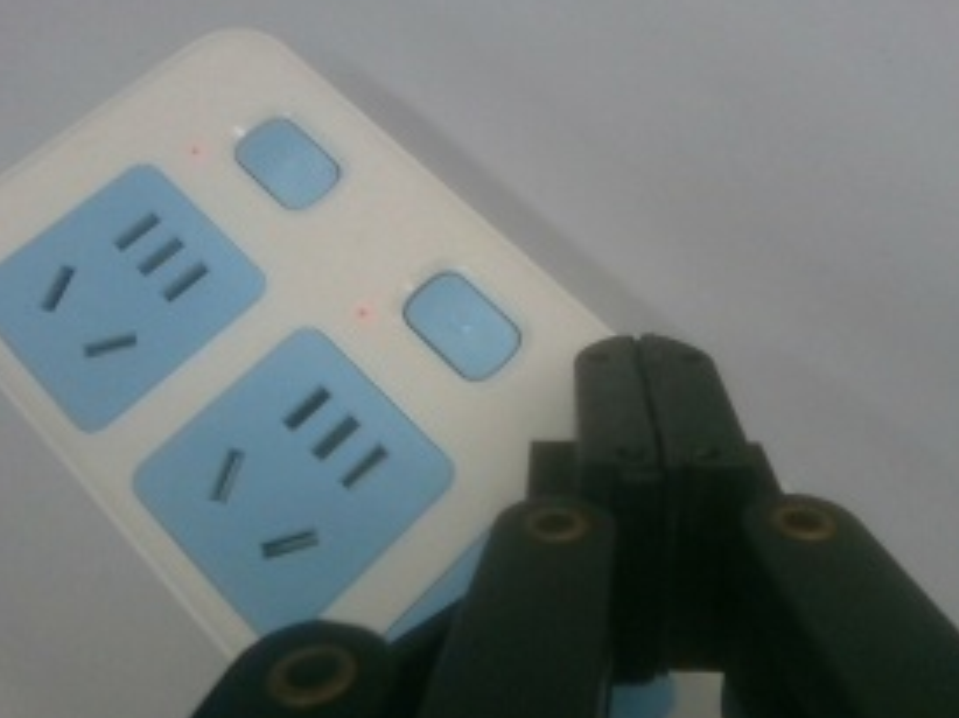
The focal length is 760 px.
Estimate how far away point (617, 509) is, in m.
0.08
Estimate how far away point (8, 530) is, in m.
0.13
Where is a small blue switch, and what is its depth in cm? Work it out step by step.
Pixel: (285, 159)
Edges: (263, 186), (310, 139)
Size in pixels = √((310 − 263)² + (186 − 139)²) = 66 px
Physical size ≈ 1.1 cm
Distance from the camera = focal length × physical size ÷ size in pixels = 760 × 1.1 ÷ 66 = 12.7 cm
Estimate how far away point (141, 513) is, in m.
0.11
